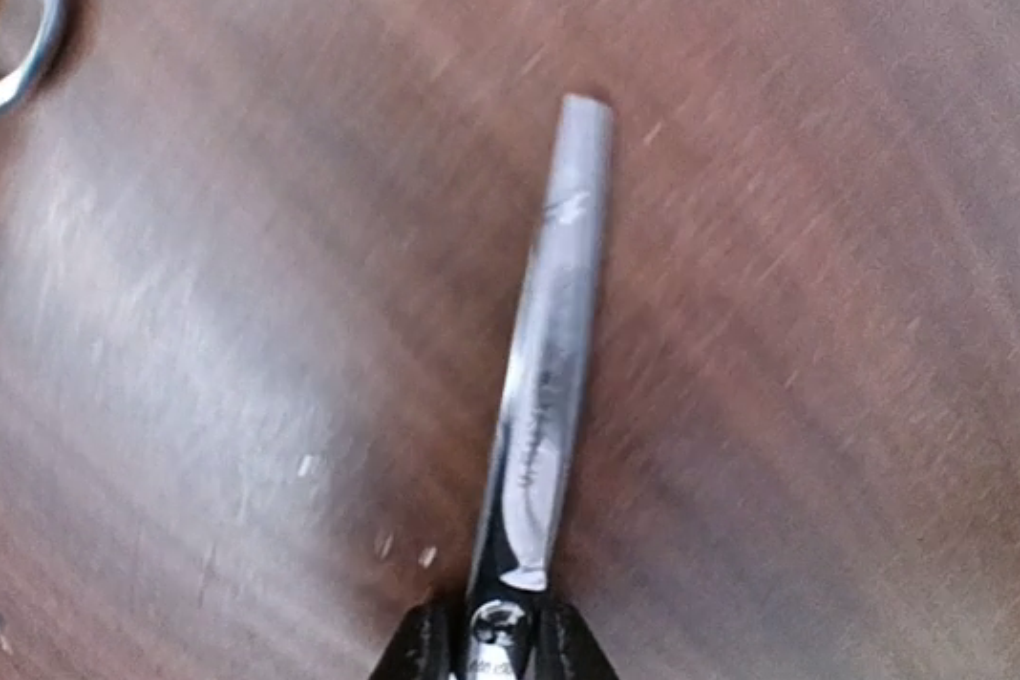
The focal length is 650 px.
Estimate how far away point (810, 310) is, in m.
0.082
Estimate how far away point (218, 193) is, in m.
0.078
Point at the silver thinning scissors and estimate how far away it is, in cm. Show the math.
Location: (551, 346)
Endpoints: (499, 414), (576, 427)
Apparent size = √((576 - 499)² + (427 - 414)²) = 78 px
Real size ≈ 1.0 cm
Distance from the camera = focal length × real size / apparent size = 650 × 1.0 / 78 = 8.3 cm
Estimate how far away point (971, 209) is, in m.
0.078
